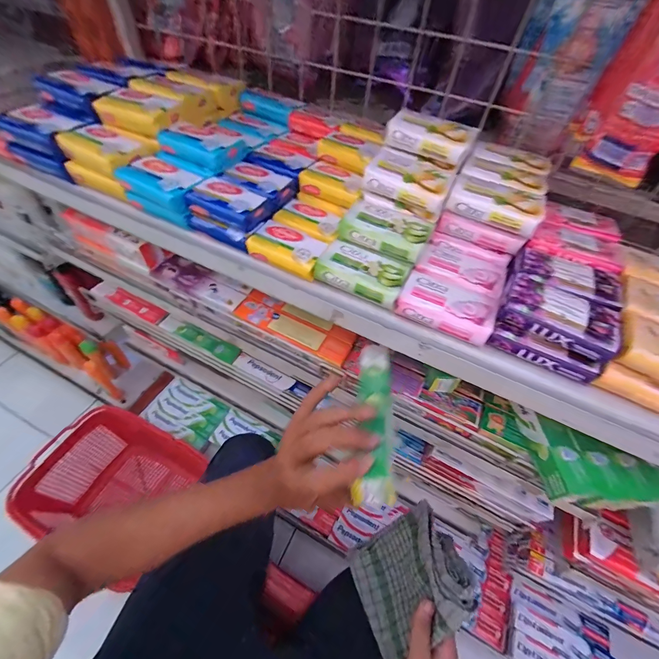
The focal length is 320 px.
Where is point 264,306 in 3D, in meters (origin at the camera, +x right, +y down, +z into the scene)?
(-0.086, -0.031, 0.426)

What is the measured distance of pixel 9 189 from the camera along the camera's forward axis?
1.698 ft

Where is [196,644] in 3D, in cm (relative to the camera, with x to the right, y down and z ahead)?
(-18.2, 43.0, 43.4)

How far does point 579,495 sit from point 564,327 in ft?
0.533

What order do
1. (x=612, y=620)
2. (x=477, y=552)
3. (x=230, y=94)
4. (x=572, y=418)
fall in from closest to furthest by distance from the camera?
(x=572, y=418)
(x=230, y=94)
(x=612, y=620)
(x=477, y=552)

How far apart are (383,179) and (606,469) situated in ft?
1.127

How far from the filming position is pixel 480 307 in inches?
10.73

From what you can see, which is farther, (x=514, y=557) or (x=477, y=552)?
(x=477, y=552)

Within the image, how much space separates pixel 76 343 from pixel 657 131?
3.853 ft

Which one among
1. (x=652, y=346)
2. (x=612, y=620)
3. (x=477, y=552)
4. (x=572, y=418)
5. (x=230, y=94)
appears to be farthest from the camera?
(x=477, y=552)

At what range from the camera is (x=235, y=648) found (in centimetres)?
44.6

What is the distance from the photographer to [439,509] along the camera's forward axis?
60.3 cm

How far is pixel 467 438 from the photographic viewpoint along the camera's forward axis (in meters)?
0.368

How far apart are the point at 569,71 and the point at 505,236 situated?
0.199 m

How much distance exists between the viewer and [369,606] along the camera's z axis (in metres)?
0.358

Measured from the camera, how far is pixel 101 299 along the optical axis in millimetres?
602

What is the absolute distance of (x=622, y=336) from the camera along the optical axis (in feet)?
0.776

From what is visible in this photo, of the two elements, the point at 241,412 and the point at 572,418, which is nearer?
the point at 572,418

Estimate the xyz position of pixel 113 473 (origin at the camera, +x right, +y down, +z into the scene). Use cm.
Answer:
(-62.0, 41.3, 91.4)

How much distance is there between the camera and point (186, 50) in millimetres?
494

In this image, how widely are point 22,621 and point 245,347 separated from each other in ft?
1.063

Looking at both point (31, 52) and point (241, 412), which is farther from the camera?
point (241, 412)

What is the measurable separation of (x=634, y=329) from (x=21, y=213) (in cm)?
82.1
